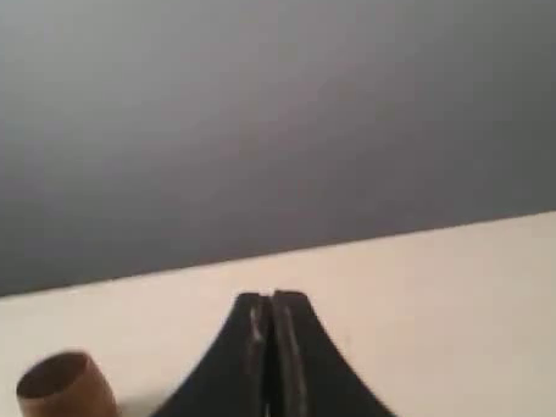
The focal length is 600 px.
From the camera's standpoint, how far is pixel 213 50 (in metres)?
0.890

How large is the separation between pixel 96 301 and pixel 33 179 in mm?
363

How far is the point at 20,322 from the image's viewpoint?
0.785 m

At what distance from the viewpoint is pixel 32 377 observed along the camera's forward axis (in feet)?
1.808

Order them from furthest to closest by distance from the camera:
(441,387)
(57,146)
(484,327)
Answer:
(57,146)
(484,327)
(441,387)

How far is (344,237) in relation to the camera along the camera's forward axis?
3.388 feet

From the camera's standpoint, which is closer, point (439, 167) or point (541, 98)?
point (541, 98)

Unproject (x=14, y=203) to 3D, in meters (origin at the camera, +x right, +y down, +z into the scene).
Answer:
(-0.468, -0.010, 1.073)

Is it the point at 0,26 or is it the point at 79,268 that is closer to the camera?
the point at 0,26

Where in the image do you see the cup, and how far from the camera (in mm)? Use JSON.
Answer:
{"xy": [68, 400], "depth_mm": 512}

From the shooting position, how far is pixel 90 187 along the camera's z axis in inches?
40.62

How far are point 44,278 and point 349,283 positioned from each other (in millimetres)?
712

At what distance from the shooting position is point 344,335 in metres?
0.601

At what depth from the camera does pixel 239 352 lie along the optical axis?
9.1 centimetres

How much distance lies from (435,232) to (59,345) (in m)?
0.463

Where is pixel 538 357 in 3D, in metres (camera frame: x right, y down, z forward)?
(0.218, 0.124, 0.516)

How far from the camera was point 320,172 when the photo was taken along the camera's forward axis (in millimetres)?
975

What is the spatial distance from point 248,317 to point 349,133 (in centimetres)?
85.1
